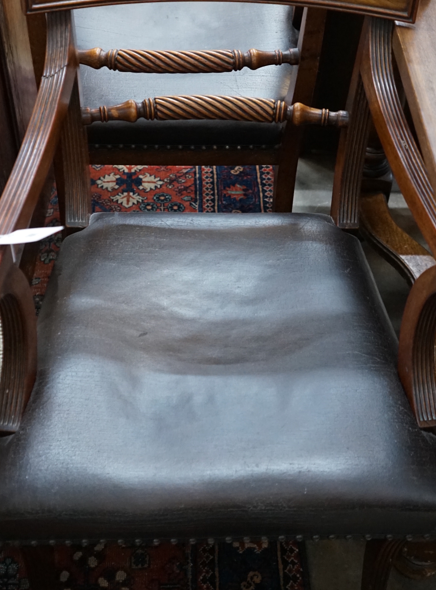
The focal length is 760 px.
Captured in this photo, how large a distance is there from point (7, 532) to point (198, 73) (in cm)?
81

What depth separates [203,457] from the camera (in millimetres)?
851

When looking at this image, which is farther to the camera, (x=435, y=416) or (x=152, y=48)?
(x=152, y=48)

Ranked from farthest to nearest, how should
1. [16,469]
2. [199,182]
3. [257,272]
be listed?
[199,182] → [257,272] → [16,469]

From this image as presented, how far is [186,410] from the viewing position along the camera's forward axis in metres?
0.89

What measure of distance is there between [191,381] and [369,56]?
0.48 metres

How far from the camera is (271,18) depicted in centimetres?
148

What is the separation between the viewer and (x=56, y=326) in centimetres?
97

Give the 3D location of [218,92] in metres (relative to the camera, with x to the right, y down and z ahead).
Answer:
(0.00, -0.36, 1.33)

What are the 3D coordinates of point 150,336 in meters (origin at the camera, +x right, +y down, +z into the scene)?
(-0.09, 0.05, 0.98)

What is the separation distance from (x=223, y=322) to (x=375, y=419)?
0.24m

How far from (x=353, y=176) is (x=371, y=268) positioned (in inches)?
27.0

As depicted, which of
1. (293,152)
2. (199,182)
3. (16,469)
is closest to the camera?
(16,469)

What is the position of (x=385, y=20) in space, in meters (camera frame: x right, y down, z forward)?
(0.22, -0.36, 0.99)

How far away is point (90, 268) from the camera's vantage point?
1040 mm

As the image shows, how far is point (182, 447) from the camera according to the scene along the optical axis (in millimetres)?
858

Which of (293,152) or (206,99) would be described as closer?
(206,99)

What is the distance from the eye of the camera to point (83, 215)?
1128mm

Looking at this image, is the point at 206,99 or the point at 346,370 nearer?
the point at 346,370

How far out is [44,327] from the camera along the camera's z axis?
3.21ft

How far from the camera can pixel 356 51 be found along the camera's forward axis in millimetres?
1334

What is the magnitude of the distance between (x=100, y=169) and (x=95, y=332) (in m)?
1.10

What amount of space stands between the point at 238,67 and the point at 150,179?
0.86 m
